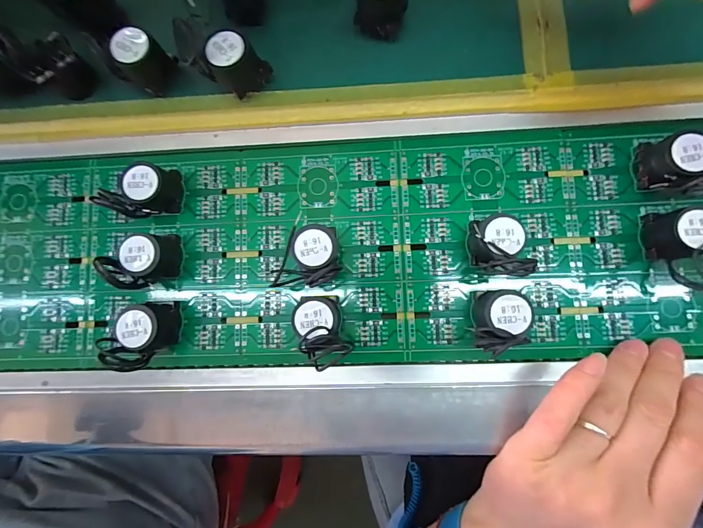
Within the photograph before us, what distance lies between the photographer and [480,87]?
208 millimetres

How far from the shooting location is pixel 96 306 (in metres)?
0.227

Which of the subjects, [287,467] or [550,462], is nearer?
[550,462]

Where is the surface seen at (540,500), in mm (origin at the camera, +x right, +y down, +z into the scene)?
(87, 109, 167)

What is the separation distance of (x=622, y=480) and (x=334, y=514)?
90.2 cm

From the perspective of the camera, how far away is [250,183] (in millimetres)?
228

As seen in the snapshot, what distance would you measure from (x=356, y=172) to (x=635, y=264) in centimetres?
17.1

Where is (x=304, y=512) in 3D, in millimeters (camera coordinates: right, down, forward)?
(-113, 599, 872)

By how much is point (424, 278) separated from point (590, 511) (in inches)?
5.07

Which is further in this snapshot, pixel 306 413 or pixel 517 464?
pixel 306 413

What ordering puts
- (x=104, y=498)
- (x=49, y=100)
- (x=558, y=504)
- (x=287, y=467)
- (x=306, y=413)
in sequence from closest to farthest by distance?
(x=558, y=504), (x=306, y=413), (x=49, y=100), (x=104, y=498), (x=287, y=467)

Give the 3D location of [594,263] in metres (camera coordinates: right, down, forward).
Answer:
(0.140, 0.000, 0.208)

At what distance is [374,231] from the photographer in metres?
0.219

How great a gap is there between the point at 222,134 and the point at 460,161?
0.488 ft

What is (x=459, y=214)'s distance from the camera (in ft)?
0.708

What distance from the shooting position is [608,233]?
20.9cm

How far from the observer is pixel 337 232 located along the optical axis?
8.68 inches

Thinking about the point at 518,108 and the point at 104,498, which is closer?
the point at 518,108

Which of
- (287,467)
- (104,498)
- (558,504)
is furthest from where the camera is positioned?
(287,467)

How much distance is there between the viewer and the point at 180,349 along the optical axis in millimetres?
220

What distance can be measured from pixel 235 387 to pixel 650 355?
0.224 metres

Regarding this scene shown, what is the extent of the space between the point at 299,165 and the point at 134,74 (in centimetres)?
10.4

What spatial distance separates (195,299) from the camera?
0.222 metres
